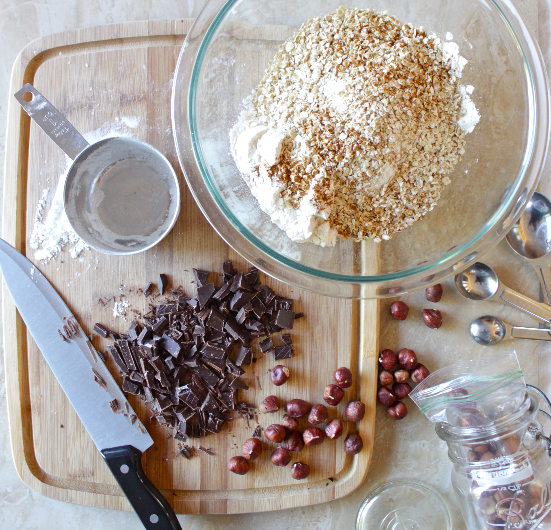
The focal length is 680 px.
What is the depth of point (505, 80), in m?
0.436
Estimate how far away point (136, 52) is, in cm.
49.1
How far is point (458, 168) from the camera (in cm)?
44.4
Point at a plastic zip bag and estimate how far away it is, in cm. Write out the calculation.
Position in the image: (472, 390)
Edges: (415, 402), (523, 379)
Size in pixels = sqrt((523 - 415)^2 + (402 - 379)^2) = 110 px
True size: about 7.7 cm
Distance = focal length * true size / size in pixels = 680 * 7.7 / 110 = 47.6 cm
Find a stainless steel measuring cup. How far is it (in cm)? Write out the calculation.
Position in the image: (110, 184)
Edges: (22, 88), (161, 238)
Size in pixels = sqrt((161 - 22)^2 + (238 - 88)^2) = 205 px
True size: about 14.6 cm
Distance = focal length * true size / size in pixels = 680 * 14.6 / 205 = 48.4 cm
